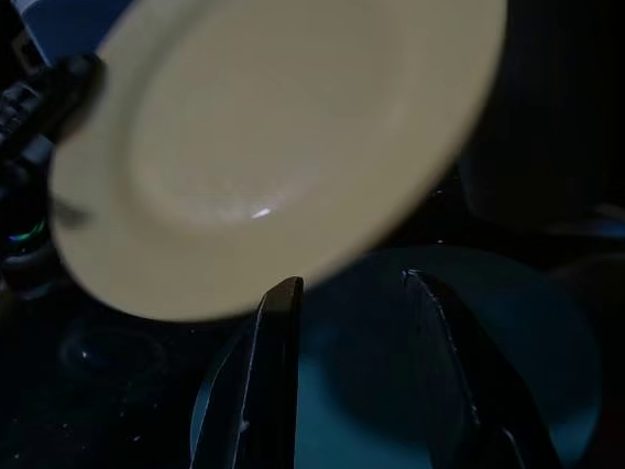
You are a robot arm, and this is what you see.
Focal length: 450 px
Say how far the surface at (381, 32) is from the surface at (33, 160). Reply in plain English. The distance of the surface at (381, 32) from the surface at (33, 160) is about 20.5 centimeters.
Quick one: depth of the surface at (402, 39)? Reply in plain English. Looking through the camera, the surface at (402, 39) is about 17.4 centimeters away.
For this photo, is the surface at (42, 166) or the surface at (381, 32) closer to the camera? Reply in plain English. Between the surface at (42, 166) and the surface at (381, 32), the one more in the foreground is the surface at (381, 32).
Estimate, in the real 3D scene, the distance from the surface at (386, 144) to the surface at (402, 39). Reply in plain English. Measured in 3D, the distance from the surface at (386, 144) to the surface at (402, 39) is 4.6 centimeters.
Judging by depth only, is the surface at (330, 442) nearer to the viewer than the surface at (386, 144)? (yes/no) no
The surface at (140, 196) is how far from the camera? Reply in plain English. The surface at (140, 196) has a depth from the camera of 22.0 centimeters.
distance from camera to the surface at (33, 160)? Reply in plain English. Measured from the camera, the surface at (33, 160) is 25.2 centimeters away.
